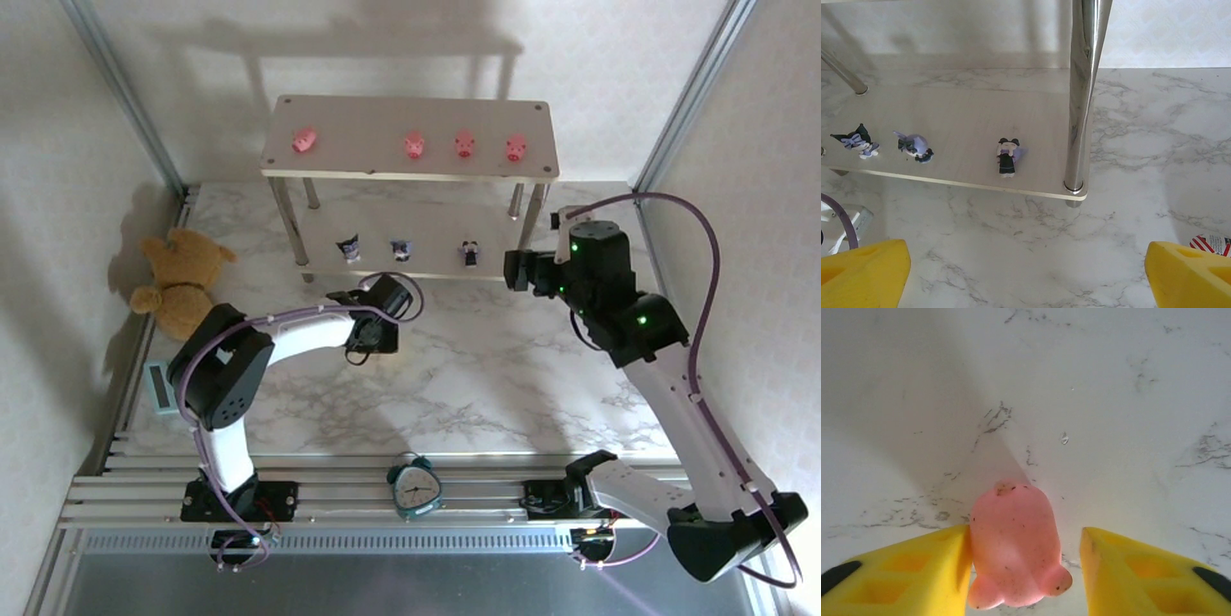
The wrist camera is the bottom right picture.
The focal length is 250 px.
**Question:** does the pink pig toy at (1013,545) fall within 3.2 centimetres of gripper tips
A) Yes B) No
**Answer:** A

